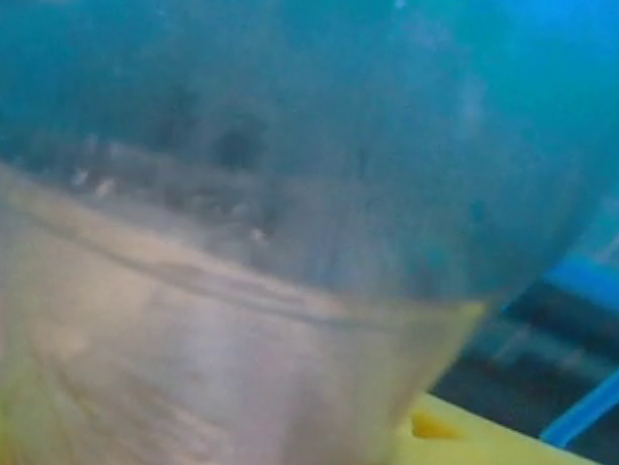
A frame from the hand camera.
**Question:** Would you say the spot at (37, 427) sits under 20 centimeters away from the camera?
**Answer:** yes

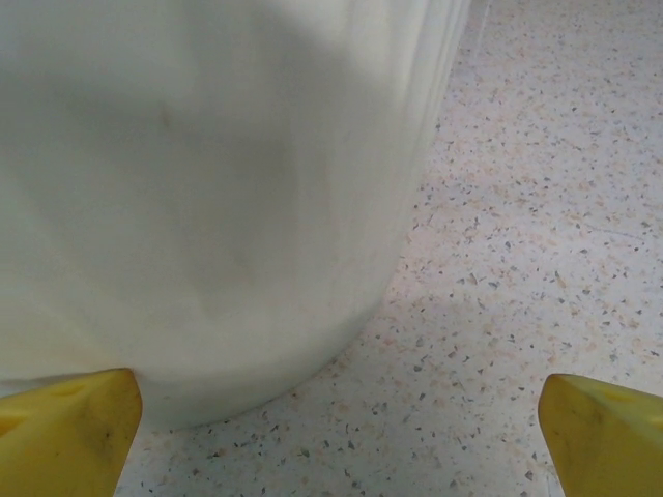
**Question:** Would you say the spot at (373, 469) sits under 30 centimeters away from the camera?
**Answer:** yes

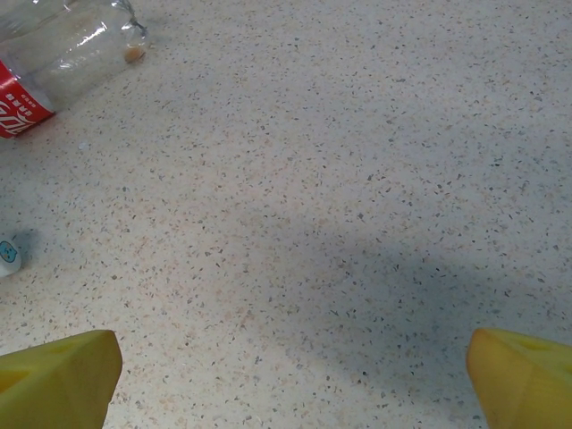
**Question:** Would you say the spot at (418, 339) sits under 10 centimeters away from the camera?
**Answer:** no

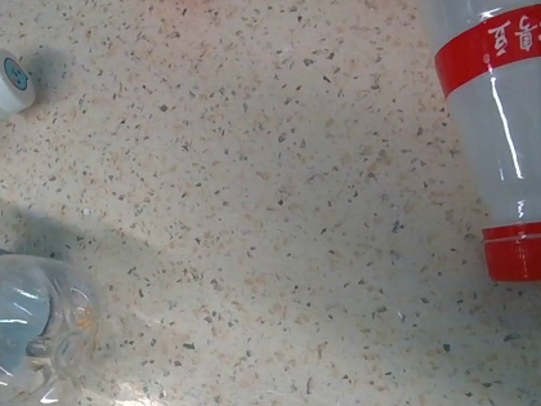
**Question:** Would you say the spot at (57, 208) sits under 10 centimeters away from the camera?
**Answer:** no

